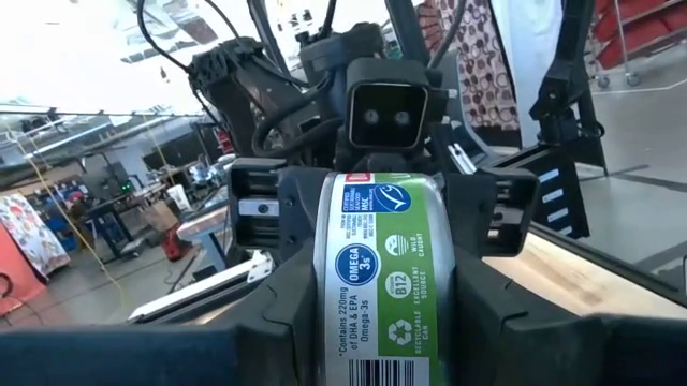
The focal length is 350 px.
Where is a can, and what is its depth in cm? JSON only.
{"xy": [382, 261], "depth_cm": 8.4}
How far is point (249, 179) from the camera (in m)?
0.198
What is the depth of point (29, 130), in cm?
451.6
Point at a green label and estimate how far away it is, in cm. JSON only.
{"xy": [406, 295], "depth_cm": 8.1}
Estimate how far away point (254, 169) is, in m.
0.195
